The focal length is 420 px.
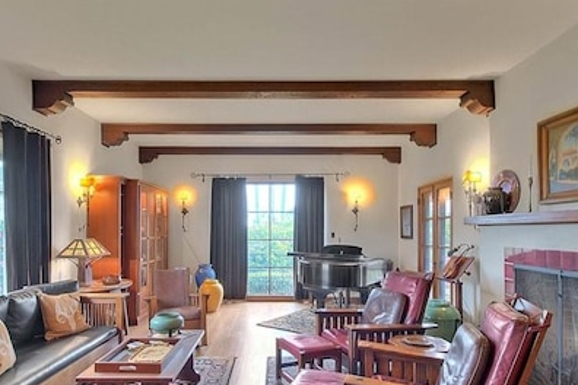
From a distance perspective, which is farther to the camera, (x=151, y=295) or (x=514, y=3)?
(x=151, y=295)

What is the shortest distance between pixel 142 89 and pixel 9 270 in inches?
85.1

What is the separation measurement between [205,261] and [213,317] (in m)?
1.74

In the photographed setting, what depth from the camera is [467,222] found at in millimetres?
4427

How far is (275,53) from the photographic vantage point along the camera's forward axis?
12.1ft

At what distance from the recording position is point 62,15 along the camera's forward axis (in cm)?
292

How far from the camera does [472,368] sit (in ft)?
6.85

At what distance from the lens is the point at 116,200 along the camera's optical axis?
549 cm

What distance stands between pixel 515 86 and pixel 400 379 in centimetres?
293

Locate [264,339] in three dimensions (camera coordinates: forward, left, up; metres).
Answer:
(5.15, 0.31, -1.86)

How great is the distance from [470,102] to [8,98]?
457 cm

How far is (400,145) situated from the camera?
7.83 meters

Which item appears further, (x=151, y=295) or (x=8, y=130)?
(x=151, y=295)

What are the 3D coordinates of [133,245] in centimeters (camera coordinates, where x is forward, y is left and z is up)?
(581, 223, -77)

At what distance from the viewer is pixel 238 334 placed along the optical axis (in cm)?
535

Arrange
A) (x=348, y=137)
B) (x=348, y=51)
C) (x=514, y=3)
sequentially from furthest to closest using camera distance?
(x=348, y=137) → (x=348, y=51) → (x=514, y=3)

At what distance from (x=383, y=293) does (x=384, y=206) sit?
4411 millimetres

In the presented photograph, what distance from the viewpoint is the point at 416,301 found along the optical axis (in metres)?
3.65

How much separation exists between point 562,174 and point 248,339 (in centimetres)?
372

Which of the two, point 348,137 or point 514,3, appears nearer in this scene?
point 514,3

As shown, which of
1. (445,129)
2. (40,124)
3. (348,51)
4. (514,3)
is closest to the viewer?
(514,3)

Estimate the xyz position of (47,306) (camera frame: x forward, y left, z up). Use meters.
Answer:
(3.56, 2.16, -1.03)

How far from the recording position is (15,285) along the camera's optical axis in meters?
3.68
